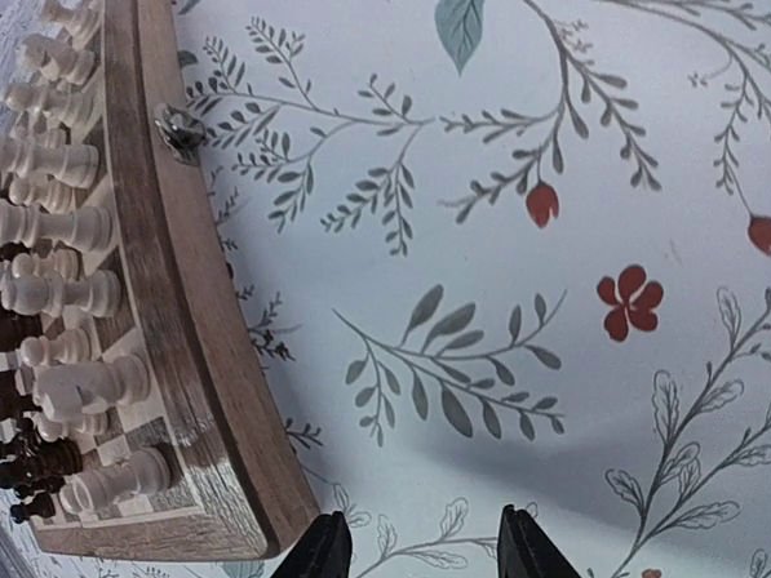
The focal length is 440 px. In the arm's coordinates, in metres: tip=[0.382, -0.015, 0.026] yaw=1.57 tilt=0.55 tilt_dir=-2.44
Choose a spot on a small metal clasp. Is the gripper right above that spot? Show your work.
Small metal clasp: pixel (182, 132)
Where the gripper would land: (448, 495)
Offset right in the image ≈ -0.090 m
Offset up in the image ≈ 0.114 m
Image right, in the arm's axes = (cos(yaw), sin(yaw)) = (cos(1.57), sin(1.57)) = (0.001, 1.000)
Image up, in the arm's axes = (-sin(yaw), cos(yaw)) = (-1.000, 0.001)
Move = offset right * image right + offset up * image up = -0.090 * (0.001, 1.000) + 0.114 * (-1.000, 0.001) = (-0.114, -0.090) m
New position = tip + move = (0.382, -0.015) + (-0.114, -0.090) = (0.268, -0.105) m
Distance to move = sqrt((-0.114)^2 + (-0.090)^2) = 0.145 m
Lined up (within 0.02 m)? 0.145 >= 0.02, so no
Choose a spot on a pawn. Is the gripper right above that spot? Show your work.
Pawn: pixel (72, 109)
Where the gripper would land: (448, 495)
Offset right in the image ≈ -0.143 m
Offset up in the image ≈ 0.135 m
Image right, in the arm's axes = (cos(yaw), sin(yaw)) = (cos(1.57), sin(1.57)) = (0.001, 1.000)
Image up, in the arm's axes = (-sin(yaw), cos(yaw)) = (-1.000, 0.001)
Move = offset right * image right + offset up * image up = -0.143 * (0.001, 1.000) + 0.135 * (-1.000, 0.001) = (-0.135, -0.143) m
New position = tip + move = (0.382, -0.015) + (-0.135, -0.143) = (0.247, -0.158) m
Distance to move = sqrt((-0.135)^2 + (-0.143)^2) = 0.197 m
Lined up (within 0.02 m)? 0.197 >= 0.02, so no
